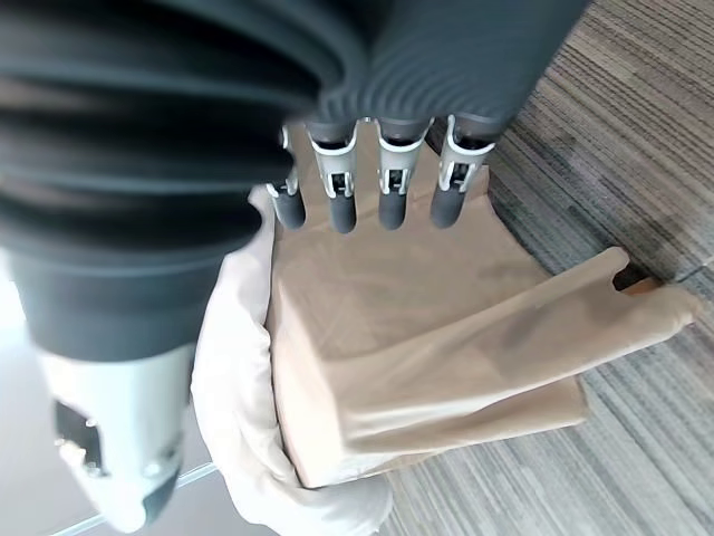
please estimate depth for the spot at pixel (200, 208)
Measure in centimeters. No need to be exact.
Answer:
6
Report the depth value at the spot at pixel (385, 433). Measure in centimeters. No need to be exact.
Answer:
36
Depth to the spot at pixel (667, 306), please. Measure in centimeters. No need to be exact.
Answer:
40
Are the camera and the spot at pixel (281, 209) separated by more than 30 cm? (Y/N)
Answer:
N.
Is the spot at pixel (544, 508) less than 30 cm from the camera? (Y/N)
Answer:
N.
